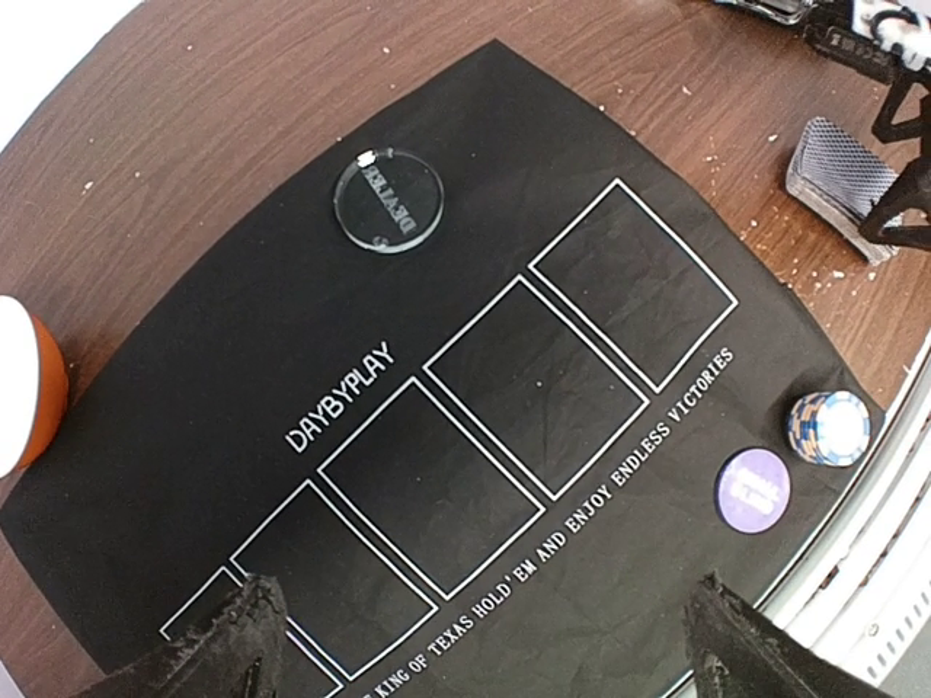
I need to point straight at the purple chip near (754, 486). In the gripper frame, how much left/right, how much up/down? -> 148 millimetres right; 74 millimetres down
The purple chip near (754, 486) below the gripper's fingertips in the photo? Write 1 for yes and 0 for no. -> 0
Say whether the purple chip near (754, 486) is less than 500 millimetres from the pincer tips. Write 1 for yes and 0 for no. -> 1
